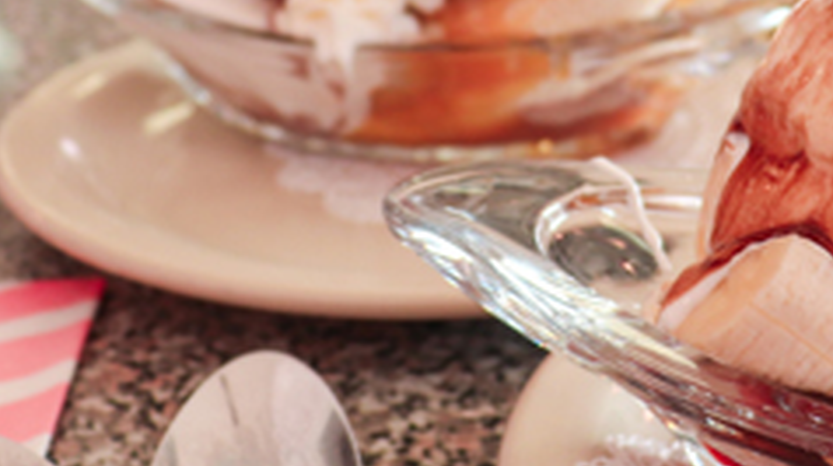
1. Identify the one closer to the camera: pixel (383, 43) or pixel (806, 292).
pixel (806, 292)
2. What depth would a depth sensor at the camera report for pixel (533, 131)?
51 cm
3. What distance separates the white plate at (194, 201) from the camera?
50 cm
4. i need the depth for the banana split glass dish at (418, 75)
50 cm
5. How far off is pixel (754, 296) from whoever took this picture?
34 cm
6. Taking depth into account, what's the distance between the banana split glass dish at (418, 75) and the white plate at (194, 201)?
5 cm
